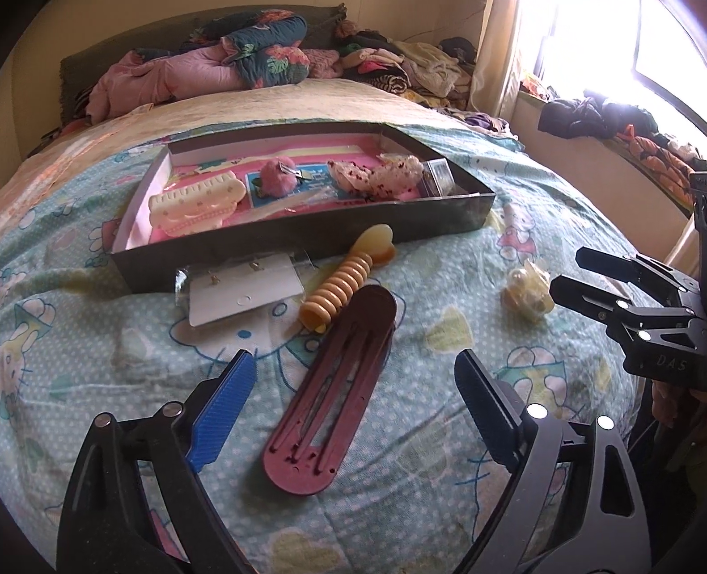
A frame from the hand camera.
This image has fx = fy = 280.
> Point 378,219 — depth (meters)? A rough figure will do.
0.18
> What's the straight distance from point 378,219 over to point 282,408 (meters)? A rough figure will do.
0.13
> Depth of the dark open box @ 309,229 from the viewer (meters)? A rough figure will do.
0.16
